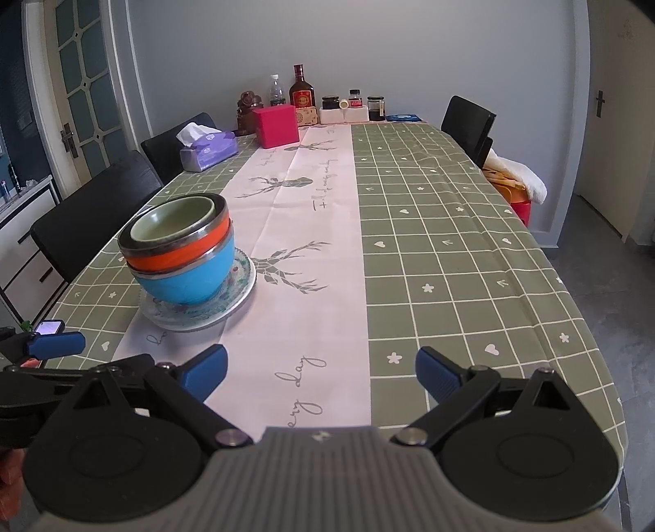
pixel (447,331) depth value - 0.294 m
pixel (121,163) observed depth - 0.642 m
camera depth of pixel (375,380) - 0.260 m
pixel (290,33) to pixel (498,174) dist - 0.981 m
true distance pixel (535,150) to pixel (375,380) - 1.482 m
viewer distance to pixel (498,174) - 0.955 m
pixel (290,33) distance to camera - 0.944 m
